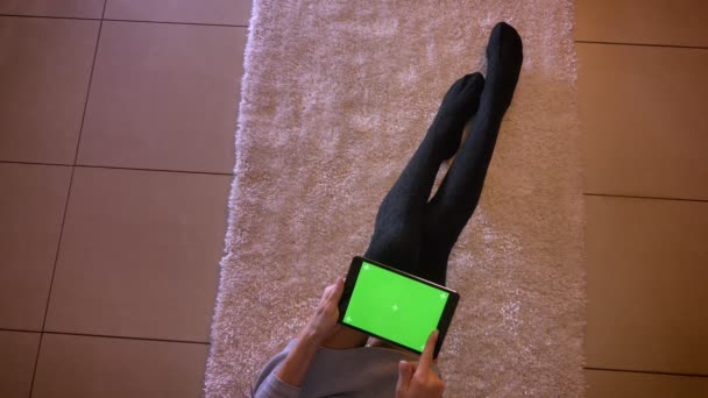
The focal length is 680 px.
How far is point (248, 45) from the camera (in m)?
1.72
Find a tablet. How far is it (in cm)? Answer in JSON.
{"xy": [395, 305], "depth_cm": 130.4}
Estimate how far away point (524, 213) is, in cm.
159.5
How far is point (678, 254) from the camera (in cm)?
158.7
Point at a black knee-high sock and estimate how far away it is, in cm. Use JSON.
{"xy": [472, 155], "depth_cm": 152.8}
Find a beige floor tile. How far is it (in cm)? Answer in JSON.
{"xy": [139, 254], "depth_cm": 161.2}
